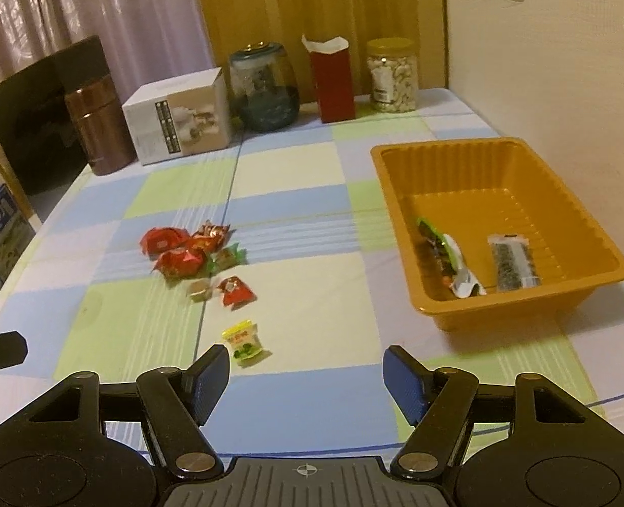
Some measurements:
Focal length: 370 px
Prompt: Compare pixel (485, 44) with the green-white packet at pixel (447, 258): which one is closer to the camera?
Response: The green-white packet at pixel (447, 258).

Prompt: Give me the range from the camera to the orange tray at pixel (607, 266).
Response: ~27.9cm.

Prompt: So how far away from us is the dark bar at pixel (513, 261) in this picture?
Response: ~34.3cm.

Prompt: I need to know which is nearer the camera, the yellow-green packet at pixel (245, 341) or pixel (363, 224).
Response: The yellow-green packet at pixel (245, 341).

